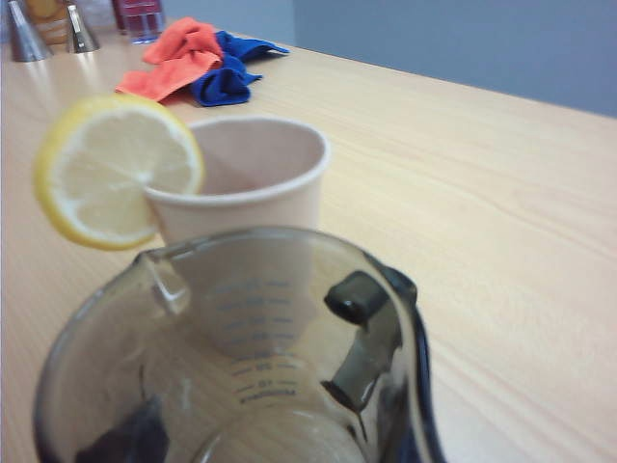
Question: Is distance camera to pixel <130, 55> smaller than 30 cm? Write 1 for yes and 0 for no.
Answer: 0

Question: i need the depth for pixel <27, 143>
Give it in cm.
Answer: ~42.3 cm

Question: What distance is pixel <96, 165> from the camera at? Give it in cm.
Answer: ~13.6 cm

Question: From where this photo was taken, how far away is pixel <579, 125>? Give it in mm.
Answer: ~406 mm

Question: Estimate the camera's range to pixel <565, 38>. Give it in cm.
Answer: ~130.7 cm

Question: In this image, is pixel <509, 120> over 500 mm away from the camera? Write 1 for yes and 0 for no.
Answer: 0

